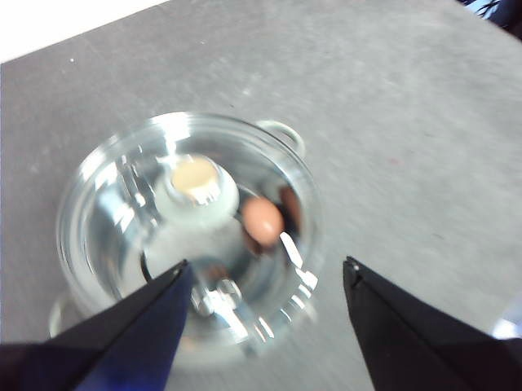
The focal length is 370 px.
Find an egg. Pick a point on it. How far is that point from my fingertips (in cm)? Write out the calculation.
Where the fingertips would meet: at (266, 270), depth ≈ 13.3 cm
Egg: at (262, 215), depth ≈ 41.9 cm
Ahead = object depth - fingertip depth = 41.9 - 13.3 = 28.6 cm
Right of the fingertips ≈ -0.5 cm
Down from the fingertips ≈ -0.5 cm
Distance = sqrt(ahead^2 + right^2 + down^2) = sqrt(28.6^2 + (-0.5)^2 + (-0.5)^2) = 28.6 cm
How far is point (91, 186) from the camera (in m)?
0.358
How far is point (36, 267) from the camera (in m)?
0.444
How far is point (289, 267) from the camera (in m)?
0.345
